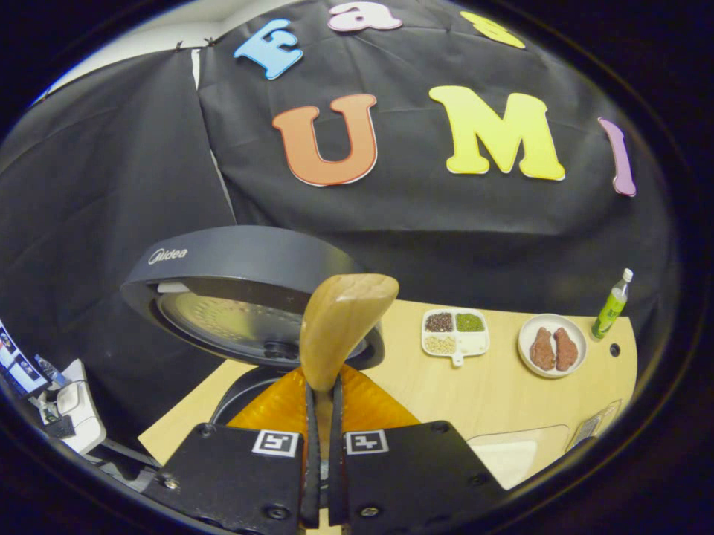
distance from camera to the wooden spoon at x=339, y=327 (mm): 94
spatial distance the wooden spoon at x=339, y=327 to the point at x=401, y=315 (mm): 569
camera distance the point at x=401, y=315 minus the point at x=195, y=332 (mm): 426
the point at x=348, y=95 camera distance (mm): 541
